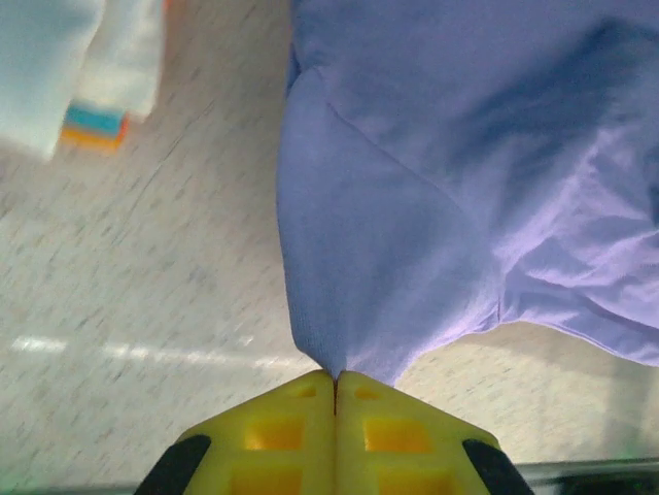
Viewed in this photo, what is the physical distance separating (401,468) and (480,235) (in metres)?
0.210

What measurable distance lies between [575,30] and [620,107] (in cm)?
6.5

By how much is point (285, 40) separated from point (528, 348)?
0.333 meters

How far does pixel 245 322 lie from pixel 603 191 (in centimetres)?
25.8

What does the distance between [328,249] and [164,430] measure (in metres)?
0.179

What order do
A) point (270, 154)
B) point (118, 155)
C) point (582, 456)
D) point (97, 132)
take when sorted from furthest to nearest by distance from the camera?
point (582, 456) → point (270, 154) → point (118, 155) → point (97, 132)

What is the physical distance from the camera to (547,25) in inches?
10.75

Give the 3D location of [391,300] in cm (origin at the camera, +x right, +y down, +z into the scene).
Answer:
(2.9, 2.5, 18.6)

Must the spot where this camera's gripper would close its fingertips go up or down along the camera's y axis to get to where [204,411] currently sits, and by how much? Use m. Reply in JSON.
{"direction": "down", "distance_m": 0.075}

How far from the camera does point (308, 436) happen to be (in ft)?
0.216

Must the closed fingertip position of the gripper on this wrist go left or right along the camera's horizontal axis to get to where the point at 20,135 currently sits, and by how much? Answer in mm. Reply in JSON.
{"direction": "left", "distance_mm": 118}

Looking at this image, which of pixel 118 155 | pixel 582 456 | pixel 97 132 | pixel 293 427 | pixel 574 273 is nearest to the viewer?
pixel 293 427

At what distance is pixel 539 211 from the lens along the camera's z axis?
0.254 metres

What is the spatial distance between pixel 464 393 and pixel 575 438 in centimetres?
18.2

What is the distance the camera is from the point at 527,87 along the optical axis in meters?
0.269

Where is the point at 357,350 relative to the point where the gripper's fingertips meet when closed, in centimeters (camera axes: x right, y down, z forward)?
(1.1, 1.1, 8.5)

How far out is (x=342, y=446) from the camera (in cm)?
6.0

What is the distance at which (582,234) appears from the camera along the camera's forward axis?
0.917ft

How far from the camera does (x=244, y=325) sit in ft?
0.868

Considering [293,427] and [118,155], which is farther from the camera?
[118,155]

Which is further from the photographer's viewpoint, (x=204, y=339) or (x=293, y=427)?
(x=204, y=339)

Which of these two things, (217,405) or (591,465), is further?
(591,465)

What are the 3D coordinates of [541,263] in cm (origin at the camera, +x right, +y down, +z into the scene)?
(15.0, 1.2, 28.2)

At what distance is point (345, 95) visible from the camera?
228mm

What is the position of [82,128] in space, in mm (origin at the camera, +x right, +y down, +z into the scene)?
(-116, -56, 187)

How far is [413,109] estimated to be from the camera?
0.244 meters

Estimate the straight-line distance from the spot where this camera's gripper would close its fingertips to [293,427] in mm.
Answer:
24
